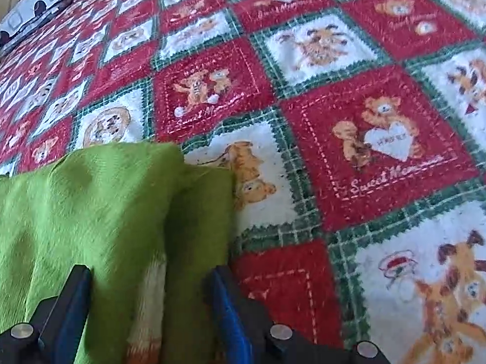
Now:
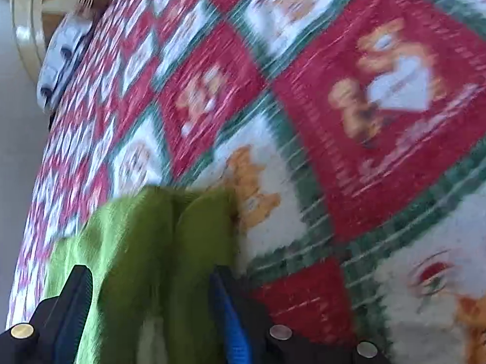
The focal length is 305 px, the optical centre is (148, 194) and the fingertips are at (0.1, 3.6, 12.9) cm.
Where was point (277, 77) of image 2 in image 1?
[289, 99]
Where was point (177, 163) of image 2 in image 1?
[164, 136]
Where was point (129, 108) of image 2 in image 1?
[112, 76]
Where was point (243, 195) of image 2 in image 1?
[242, 178]
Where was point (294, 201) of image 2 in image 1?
[288, 193]
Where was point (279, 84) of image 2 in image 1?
[288, 105]
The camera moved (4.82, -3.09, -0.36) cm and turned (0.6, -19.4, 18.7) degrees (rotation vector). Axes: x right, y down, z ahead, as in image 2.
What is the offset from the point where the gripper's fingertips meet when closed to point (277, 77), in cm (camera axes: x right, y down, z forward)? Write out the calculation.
In image 1: (289, 99)
Lens distortion: large, but it has little effect on this depth
Corrected for the turn = (289, 99) rotated by (-0.6, 19.4, -18.7) degrees = (389, 12)
Parallax in x = 389 - 277 = 112 px
Pixels from centre = 389 - 148 = 241 px
Depth = (focal length * move right - pixels from centre * move ahead) / parallax = (305 * 4.82 - 241 * (-0.36)) / 112 = (1470.1 - (-86.76)) / 112 = 1556.86 / 112 = 13.9 cm
Right of the camera ~ 6.7 cm
Down from the camera ~ -6.0 cm
Offset = (right, down, depth) - fingertips = (6.7, -6.0, 13.9) - (0.1, 3.6, 12.9) = (6.6, -9.6, 1.0) cm
Between the fingers? no
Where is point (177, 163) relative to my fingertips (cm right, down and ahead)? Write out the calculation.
In image 1: (164, 136)
Lens distortion: small
Corrected for the turn = (164, 136) rotated by (-0.6, 19.4, -18.7) degrees = (250, 116)
Parallax in x = 250 - 177 = 73 px
Pixels from centre = 250 - 148 = 102 px
Depth = (focal length * move right - pixels from centre * move ahead) / parallax = (305 * 4.82 - 102 * (-0.36)) / 73 = (1470.1 - (-36.72)) / 73 = 1506.82 / 73 = 20.6 cm
Right of the camera = (x - centre x) * depth / focal length = (177 - 148) * 20.6 / 305 = 2.0 cm
Down from the camera = (y - centre y) * depth / focal length = (163 - 194) * 20.6 / 305 = -2.1 cm
Offset = (right, down, depth) - fingertips = (2.0, -2.1, 20.6) - (0.1, 3.6, 12.9) = (1.9, -5.7, 7.7) cm
Between the fingers? no
